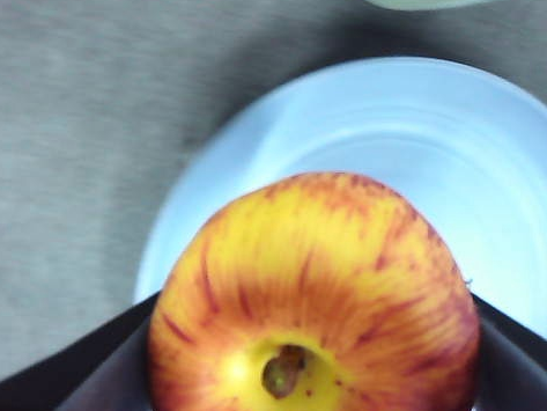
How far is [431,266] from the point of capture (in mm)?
93

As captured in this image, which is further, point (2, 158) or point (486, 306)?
point (2, 158)

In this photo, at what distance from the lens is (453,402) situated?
0.305 feet

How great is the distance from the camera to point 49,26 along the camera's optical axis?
20.0 centimetres

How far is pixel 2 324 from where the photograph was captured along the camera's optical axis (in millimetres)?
212

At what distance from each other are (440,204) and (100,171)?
0.142 m

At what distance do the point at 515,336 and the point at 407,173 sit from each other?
0.128 metres

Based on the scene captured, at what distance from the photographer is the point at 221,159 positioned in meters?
0.198

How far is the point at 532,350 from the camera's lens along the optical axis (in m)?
0.096

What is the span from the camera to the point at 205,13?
0.672 ft

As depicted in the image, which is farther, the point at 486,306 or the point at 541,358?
the point at 486,306

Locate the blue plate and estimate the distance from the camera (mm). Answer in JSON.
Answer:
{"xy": [516, 193], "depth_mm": 225}

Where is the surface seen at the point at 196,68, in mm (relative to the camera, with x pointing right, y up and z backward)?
(-30, 53, -207)

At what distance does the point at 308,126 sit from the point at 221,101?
3.6 cm

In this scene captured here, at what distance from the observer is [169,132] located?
209 millimetres

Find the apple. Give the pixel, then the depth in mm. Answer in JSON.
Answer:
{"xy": [313, 327], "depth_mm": 92}

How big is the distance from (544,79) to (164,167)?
169 millimetres

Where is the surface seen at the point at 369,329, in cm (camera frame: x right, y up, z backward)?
(1.7, -2.2, -9.0)

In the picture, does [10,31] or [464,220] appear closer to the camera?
[10,31]
